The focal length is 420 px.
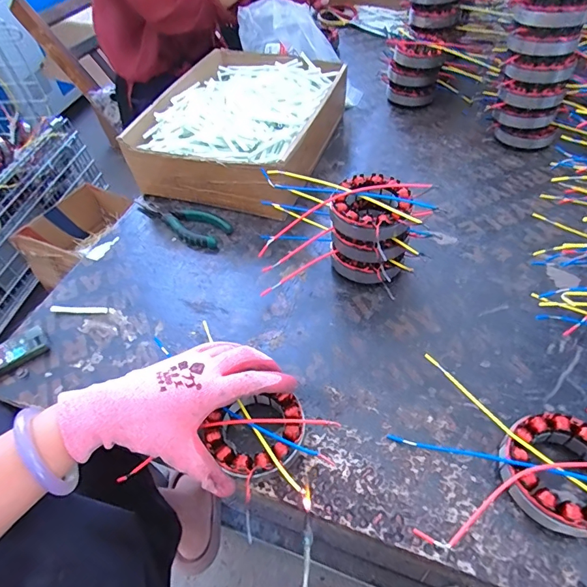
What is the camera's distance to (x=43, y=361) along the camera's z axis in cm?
45.2

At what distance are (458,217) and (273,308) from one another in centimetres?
28.5

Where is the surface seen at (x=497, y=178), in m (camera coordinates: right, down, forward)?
(0.299, -0.169, 0.612)

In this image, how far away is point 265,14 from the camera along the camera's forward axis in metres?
0.718

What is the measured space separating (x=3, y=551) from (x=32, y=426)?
0.094 metres

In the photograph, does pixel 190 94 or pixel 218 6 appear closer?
pixel 190 94

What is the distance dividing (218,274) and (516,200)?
0.419 meters

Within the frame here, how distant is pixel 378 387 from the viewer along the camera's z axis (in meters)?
0.406

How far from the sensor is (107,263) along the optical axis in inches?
21.10

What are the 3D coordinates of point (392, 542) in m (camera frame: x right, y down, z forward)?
(0.076, 0.192, 0.322)

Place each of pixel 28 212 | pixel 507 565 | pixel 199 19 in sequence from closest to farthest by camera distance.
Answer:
pixel 507 565 < pixel 199 19 < pixel 28 212

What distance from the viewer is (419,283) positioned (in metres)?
0.485

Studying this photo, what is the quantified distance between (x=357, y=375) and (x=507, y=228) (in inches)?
11.70

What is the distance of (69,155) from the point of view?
1.266 m

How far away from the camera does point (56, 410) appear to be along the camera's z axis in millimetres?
305

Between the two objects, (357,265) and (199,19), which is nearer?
(357,265)

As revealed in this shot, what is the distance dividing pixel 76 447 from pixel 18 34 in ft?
4.029

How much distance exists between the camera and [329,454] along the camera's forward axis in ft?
1.209

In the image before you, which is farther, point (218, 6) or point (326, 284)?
point (218, 6)

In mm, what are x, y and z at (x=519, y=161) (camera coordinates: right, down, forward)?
(343, -201, 635)

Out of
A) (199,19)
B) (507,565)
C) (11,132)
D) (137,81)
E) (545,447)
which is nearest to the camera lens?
(507,565)

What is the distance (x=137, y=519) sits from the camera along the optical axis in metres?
0.396

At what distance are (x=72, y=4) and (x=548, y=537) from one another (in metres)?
1.353
